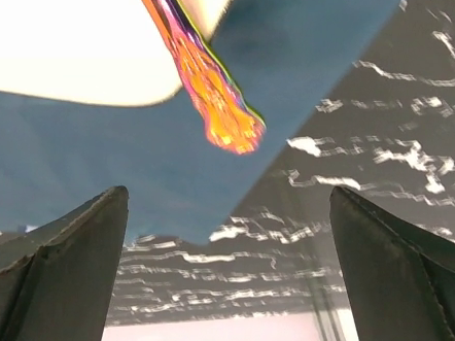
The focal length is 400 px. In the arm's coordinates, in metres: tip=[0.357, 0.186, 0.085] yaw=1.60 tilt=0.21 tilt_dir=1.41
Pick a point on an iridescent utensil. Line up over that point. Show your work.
Iridescent utensil: at (233, 127)
Where the gripper would land: (211, 130)
Error right in the picture ≈ 0.009 m
Error up in the picture ≈ 0.002 m
Picture right, in the arm's axes = (cos(yaw), sin(yaw)) = (cos(1.60), sin(1.60)) = (-0.029, 1.000)
Picture up, in the arm's axes = (-sin(yaw), cos(yaw)) = (-1.000, -0.029)
Move = error right · picture right + error up · picture up = 0.009 · (-0.029, 1.000) + 0.002 · (-1.000, -0.029) = (-0.002, 0.009) m
New position = tip + move = (0.357, 0.186) + (-0.002, 0.009) = (0.355, 0.195) m
Length of the move = √((-0.002)² + 0.009²) = 0.009 m
Already lined up (within 0.02 m)? 0.009 < 0.02, so yes
